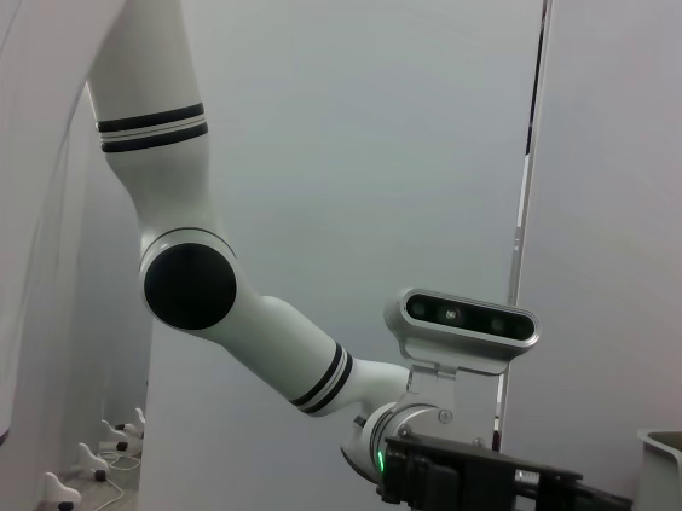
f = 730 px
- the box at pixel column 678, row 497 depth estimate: 560 millimetres.
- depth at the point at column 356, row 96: 760 millimetres.
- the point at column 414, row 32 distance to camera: 754 millimetres.
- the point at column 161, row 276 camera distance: 473 millimetres.
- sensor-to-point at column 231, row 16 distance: 788 millimetres.
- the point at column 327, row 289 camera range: 762 millimetres.
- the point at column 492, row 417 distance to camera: 751 millimetres.
